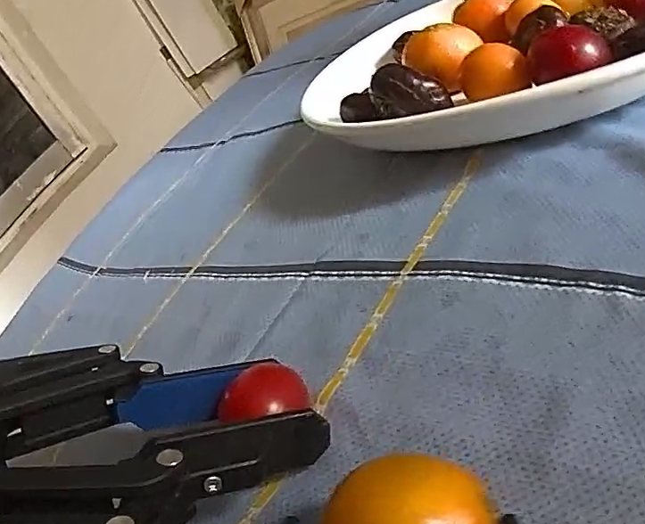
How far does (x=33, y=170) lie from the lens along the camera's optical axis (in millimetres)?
1315

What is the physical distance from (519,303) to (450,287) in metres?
0.028

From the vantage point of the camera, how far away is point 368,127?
0.242 meters

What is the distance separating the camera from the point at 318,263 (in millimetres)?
249

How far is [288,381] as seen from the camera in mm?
164

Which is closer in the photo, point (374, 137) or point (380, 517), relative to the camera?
point (380, 517)

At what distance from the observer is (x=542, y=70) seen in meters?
0.218

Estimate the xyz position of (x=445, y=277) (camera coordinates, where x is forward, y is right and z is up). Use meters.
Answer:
(0.194, 0.044, -0.005)

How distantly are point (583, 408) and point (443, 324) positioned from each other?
0.195 feet

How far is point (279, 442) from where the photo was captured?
0.488 ft

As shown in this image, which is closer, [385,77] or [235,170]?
[385,77]

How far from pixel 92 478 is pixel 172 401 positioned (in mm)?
58

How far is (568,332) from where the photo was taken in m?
0.147

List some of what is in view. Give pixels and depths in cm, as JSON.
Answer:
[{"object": "red fruit", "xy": [264, 390], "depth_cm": 16.0}, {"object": "bowl", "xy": [490, 130], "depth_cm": 21.7}]

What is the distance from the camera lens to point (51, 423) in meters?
0.163

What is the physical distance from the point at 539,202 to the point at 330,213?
11.2cm

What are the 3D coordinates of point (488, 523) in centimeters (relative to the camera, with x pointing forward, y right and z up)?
(9.9, 3.3, -5.3)

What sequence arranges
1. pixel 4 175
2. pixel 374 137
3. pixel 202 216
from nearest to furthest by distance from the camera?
pixel 374 137, pixel 202 216, pixel 4 175
